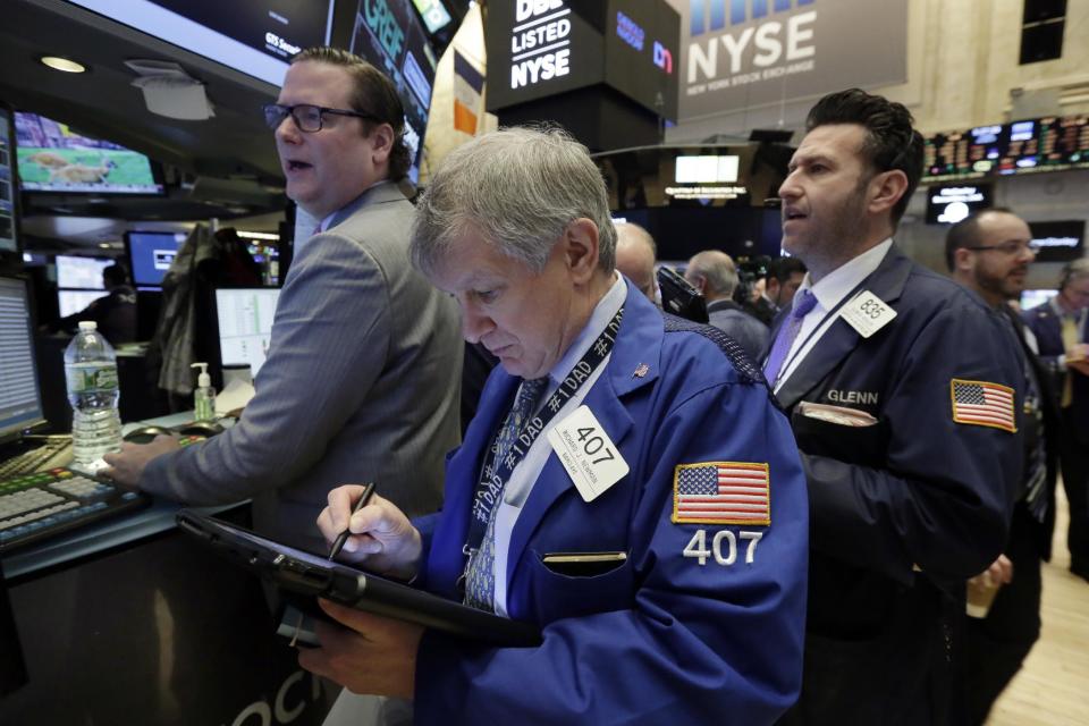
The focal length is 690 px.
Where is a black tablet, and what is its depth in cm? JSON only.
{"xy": [351, 584], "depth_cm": 53.8}
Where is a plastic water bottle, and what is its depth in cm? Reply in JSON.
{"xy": [92, 395], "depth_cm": 118.0}
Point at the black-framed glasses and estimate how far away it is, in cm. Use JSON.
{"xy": [304, 116], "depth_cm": 108.4}
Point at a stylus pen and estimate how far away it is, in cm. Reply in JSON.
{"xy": [347, 530], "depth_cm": 69.5}
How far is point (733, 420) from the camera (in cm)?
61.2
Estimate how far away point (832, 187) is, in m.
1.02
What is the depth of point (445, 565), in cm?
75.0
